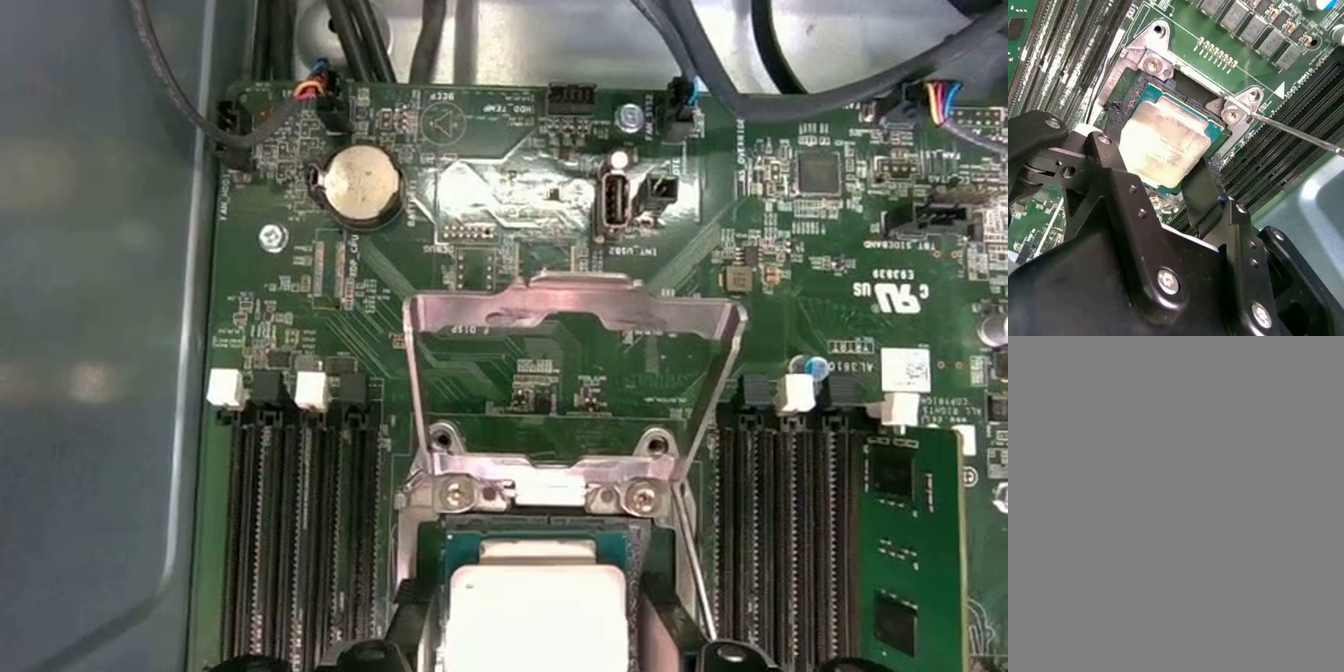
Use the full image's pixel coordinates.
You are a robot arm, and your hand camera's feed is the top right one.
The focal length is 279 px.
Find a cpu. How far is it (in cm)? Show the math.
Pixel: (1162, 140)
Endpoints: (1128, 120), (1197, 162)
Size in the image = sqrt((1197 - 1128)**2 + (162 - 120)**2) = 81 px
Real size ~ 4.2 cm
Distance from the camera = focal length * real size / size in the image = 279 * 4.2 / 81 = 14.5 cm
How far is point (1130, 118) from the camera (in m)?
0.14
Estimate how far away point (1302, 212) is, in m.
0.16
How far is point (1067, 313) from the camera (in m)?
0.05
